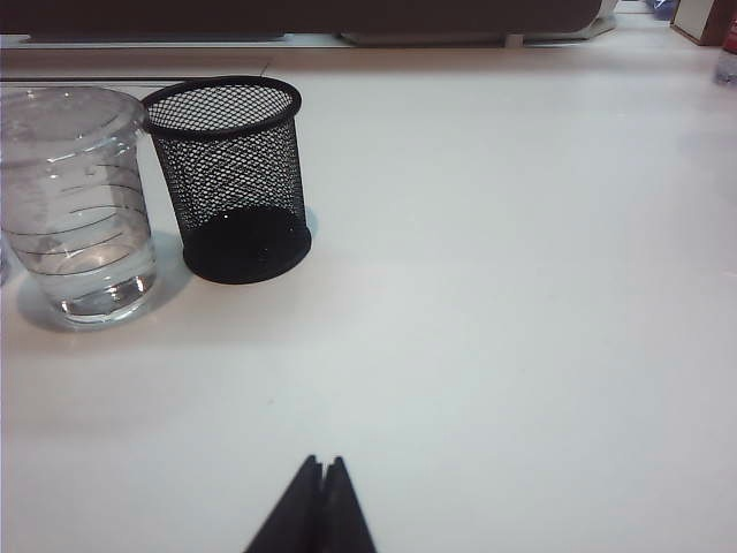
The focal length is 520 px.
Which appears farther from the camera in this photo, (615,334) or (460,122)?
(460,122)

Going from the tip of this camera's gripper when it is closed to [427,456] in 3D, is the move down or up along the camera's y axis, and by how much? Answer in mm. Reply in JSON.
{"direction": "down", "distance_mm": 41}

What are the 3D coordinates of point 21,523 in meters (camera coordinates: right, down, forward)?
(-0.139, 0.097, 0.204)

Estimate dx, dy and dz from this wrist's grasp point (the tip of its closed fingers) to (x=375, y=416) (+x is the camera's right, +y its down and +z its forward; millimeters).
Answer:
(9, 28, 147)

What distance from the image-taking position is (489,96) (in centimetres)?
56.5

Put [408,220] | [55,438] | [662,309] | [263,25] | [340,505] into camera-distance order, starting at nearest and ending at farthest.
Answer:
[340,505], [55,438], [662,309], [408,220], [263,25]

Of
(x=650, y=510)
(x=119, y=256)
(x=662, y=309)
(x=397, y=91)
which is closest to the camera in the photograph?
(x=650, y=510)

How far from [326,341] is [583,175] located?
26.9cm

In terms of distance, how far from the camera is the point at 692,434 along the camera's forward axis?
234 mm

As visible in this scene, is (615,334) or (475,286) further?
(475,286)

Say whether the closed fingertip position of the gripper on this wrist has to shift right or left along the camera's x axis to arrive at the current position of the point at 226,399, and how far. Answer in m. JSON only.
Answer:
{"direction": "left", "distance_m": 0.062}

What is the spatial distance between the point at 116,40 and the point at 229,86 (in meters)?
0.555

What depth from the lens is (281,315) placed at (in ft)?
0.973

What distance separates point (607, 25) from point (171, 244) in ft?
2.336

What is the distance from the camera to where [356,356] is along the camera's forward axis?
27.2cm

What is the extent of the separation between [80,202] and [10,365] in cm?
9.7

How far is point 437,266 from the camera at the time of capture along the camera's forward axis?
33.2 cm

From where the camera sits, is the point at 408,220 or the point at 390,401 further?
the point at 408,220

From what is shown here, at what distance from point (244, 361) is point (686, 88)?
0.575m

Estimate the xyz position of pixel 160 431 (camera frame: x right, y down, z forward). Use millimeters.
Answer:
(-97, 71, 237)

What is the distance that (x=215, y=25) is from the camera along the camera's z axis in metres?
0.706

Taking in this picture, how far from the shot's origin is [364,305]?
0.992ft

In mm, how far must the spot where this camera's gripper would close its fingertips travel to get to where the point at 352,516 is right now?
16

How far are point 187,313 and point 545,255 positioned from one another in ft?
0.734

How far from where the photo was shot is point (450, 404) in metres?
0.248

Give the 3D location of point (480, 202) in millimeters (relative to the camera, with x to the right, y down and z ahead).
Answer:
(79, -55, 393)

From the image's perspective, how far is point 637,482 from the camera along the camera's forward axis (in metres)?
0.217
